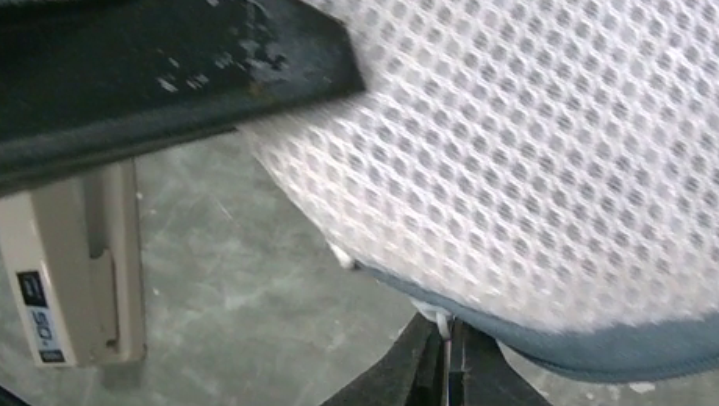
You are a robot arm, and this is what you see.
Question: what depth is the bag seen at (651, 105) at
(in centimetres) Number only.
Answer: 11.6

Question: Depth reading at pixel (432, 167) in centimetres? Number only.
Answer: 12.5

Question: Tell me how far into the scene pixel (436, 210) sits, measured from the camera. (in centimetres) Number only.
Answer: 12.4

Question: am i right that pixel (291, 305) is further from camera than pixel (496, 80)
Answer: Yep

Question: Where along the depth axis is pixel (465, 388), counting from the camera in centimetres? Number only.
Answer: 9.3

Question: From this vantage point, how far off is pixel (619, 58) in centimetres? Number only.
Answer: 11.9

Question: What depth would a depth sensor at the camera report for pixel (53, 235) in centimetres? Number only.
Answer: 29.9

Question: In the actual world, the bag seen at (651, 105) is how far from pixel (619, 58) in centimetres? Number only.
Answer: 1.0

